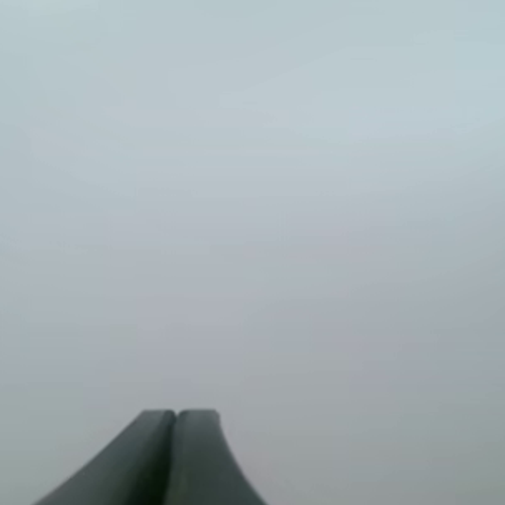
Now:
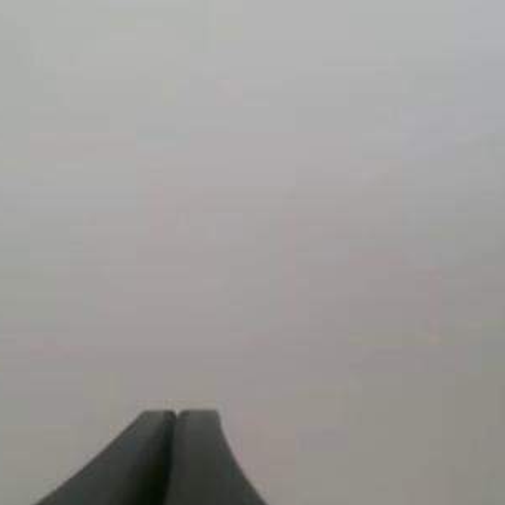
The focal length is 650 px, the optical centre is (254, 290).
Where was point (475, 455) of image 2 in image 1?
[435, 436]
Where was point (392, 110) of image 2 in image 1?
[353, 153]
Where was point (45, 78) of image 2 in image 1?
[102, 130]
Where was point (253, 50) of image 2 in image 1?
[252, 112]
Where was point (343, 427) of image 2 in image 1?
[321, 407]
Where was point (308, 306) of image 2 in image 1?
[292, 301]
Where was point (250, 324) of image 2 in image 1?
[245, 316]
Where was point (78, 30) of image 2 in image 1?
[129, 98]
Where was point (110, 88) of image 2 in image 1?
[148, 137]
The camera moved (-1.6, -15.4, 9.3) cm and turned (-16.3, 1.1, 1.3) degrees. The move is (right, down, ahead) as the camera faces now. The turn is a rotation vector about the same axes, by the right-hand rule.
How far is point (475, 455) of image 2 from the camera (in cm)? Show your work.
Match in image 1: (435, 436)
Lens distortion: small
With the camera's turn undone = (435, 436) rotated by (16.3, -1.1, -1.3) degrees = (419, 245)
Parallax in y = 245 - 455 = -210 px
Pixels from centre = 245 - 290 = -45 px
Depth = (focal length · move down - pixels from centre · move ahead) / parallax = (650 · (-15.4) - (-45) · 9.3) / (-210) = (-10010 - (-418.5)) / (-210) = -9591.5 / (-210) = 45.7 cm
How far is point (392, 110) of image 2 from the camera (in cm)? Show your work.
Match in image 1: (353, 153)
Lens distortion: small
With the camera's turn undone = (353, 153) rotated by (16.3, -1.1, -1.3) degrees = (345, -60)
Parallax in y = -60 - 110 = -170 px
Pixels from centre = -60 - 290 = -350 px
Depth = (focal length · move down - pixels from centre · move ahead) / parallax = (650 · (-15.4) - (-350) · 9.3) / (-170) = (-10010 - (-3255)) / (-170) = -6755 / (-170) = 39.7 cm
